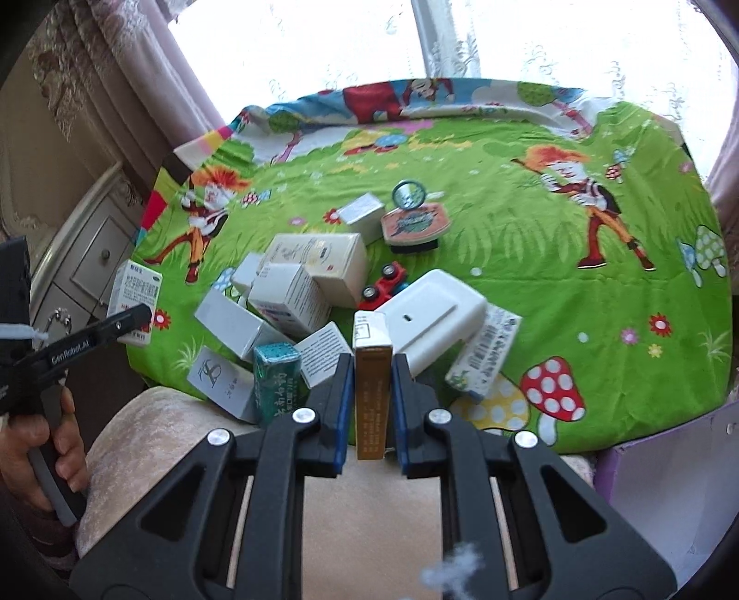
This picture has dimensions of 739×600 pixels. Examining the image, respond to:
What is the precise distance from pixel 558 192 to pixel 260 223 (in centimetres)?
42.4

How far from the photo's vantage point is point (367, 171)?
0.408 metres

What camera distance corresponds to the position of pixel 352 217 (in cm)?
28.6

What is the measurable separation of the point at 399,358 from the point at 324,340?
0.370 feet

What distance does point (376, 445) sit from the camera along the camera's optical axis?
0.432 ft

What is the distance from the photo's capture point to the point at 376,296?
0.764 ft

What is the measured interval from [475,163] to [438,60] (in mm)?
359

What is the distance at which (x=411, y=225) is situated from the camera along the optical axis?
276mm

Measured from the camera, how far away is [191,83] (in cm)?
47.8

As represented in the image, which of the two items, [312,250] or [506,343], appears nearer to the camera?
[506,343]

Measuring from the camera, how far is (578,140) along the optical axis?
0.361 m

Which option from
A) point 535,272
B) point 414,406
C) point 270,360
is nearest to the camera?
point 414,406

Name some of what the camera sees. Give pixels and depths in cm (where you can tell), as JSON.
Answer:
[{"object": "beige cushion", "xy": [370, 508], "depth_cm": 12.5}, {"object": "red toy car", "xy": [386, 284], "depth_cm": 24.0}, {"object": "small round mirror", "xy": [409, 194]}, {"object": "green box", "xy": [275, 383], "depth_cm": 18.6}, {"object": "purple box", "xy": [670, 485]}, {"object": "narrow gold-and-white box", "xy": [373, 397], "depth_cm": 11.7}]

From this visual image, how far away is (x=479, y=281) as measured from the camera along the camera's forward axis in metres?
0.256

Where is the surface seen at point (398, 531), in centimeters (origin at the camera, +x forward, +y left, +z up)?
(10.9, -1.3, -12.9)

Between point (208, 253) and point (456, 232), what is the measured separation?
36.3 centimetres

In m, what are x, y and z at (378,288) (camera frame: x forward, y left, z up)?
(0.237, -0.003, -0.001)

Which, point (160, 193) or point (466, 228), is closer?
point (466, 228)
